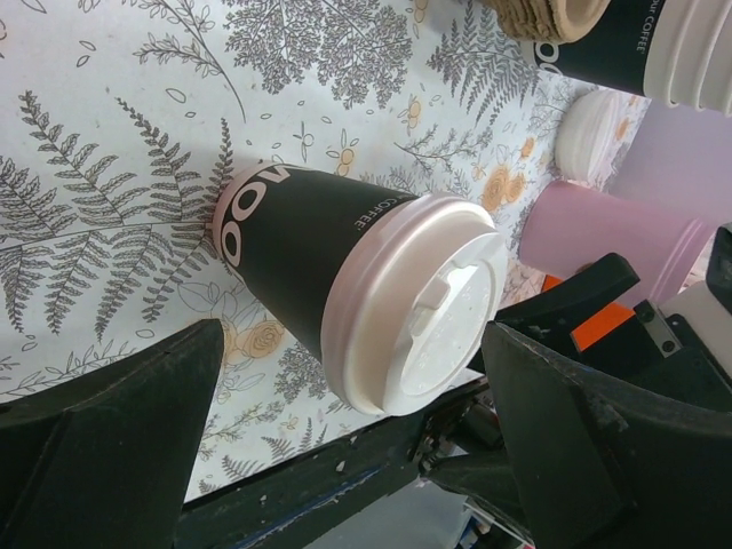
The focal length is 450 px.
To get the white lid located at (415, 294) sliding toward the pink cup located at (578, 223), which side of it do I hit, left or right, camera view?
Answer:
left
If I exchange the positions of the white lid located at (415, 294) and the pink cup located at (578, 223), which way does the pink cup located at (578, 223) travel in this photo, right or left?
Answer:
left
